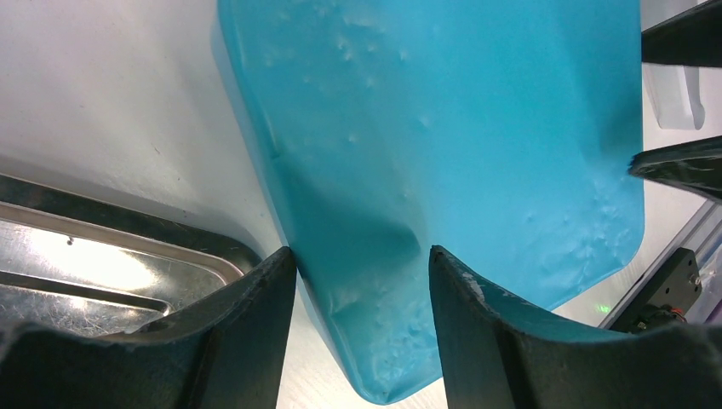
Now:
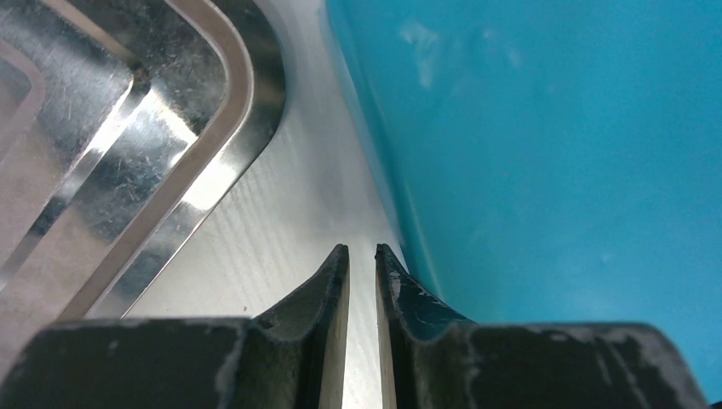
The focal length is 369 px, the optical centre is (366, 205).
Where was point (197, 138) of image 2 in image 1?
hidden
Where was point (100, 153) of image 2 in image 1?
hidden
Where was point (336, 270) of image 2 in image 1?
on the gripper
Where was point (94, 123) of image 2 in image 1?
hidden
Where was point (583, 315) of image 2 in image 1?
hidden
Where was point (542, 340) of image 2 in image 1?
on the gripper
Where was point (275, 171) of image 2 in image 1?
hidden
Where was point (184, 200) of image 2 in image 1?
hidden
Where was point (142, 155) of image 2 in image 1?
hidden
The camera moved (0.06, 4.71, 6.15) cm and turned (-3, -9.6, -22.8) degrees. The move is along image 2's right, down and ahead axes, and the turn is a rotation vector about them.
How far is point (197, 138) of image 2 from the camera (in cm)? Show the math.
Same point in image 1: hidden, so can't triangulate
Depth ≈ 13.4 cm
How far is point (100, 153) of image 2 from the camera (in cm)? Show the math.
Same point in image 1: hidden, so can't triangulate
Depth ≈ 13.2 cm
